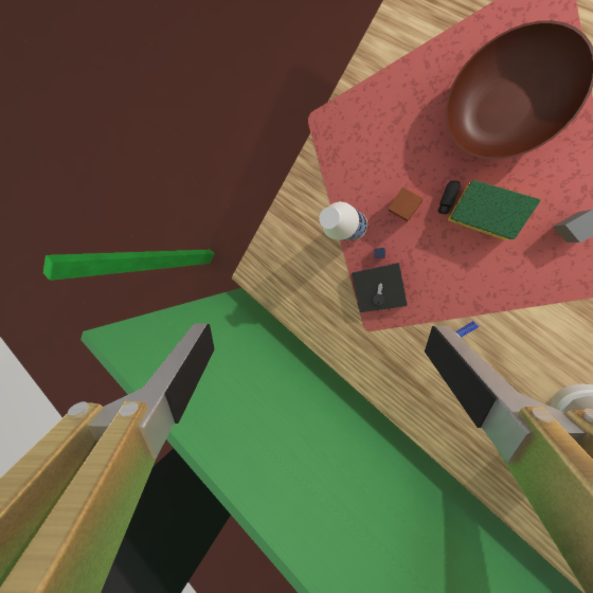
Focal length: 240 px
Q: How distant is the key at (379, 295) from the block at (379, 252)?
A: 8.7 centimetres
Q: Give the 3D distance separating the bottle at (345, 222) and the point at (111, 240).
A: 254.9 centimetres
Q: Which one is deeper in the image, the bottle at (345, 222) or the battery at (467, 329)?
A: the battery
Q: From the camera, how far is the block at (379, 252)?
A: 48.2 centimetres
